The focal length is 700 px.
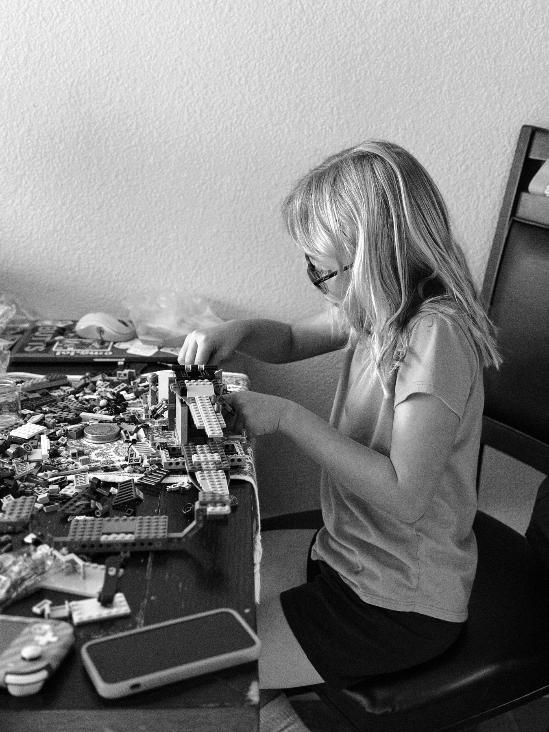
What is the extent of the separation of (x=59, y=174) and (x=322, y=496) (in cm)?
87

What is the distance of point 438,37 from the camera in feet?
4.56

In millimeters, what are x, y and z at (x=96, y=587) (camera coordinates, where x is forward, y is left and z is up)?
(657, 168, -209)

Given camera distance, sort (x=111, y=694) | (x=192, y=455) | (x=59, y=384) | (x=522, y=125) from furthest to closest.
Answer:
(x=522, y=125)
(x=59, y=384)
(x=192, y=455)
(x=111, y=694)

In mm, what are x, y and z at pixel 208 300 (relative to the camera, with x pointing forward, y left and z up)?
(1559, 148, 146)

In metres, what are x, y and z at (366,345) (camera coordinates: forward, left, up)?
(1.03, -0.14, 0.03)

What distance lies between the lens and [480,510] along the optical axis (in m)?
1.74

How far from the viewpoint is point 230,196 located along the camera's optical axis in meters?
1.48

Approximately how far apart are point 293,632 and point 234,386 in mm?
414

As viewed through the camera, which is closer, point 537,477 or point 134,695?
point 134,695

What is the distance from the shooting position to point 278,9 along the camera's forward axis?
136 cm

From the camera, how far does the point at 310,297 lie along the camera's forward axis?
158cm

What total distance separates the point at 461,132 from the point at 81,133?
2.57 ft

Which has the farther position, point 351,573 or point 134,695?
point 351,573

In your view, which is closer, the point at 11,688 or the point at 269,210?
the point at 11,688

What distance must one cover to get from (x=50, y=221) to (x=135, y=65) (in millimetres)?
361

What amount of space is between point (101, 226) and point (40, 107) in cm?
26

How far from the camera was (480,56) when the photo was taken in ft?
4.61

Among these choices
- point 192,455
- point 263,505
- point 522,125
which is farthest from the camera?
point 263,505

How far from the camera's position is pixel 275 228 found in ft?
4.97

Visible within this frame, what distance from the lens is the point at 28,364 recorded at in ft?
4.08

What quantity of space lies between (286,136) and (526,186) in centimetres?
50

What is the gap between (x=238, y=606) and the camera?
647 millimetres
